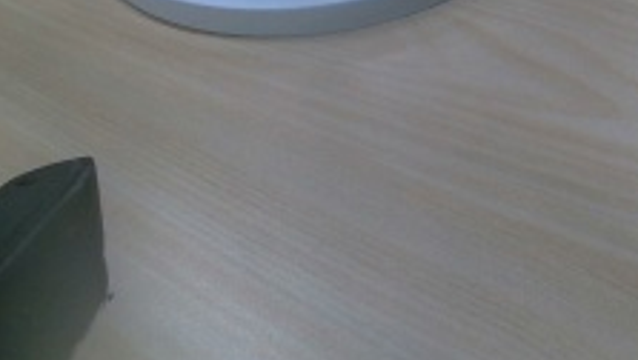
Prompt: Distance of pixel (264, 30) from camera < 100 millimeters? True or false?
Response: False.

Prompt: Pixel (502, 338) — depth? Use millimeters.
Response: 148 millimeters.

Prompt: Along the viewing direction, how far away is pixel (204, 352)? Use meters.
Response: 0.155 meters.

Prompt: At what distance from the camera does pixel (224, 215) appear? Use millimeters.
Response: 180 millimeters.

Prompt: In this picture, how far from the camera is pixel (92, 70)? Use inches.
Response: 9.0 inches.

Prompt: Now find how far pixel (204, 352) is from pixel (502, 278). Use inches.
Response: 3.0 inches.

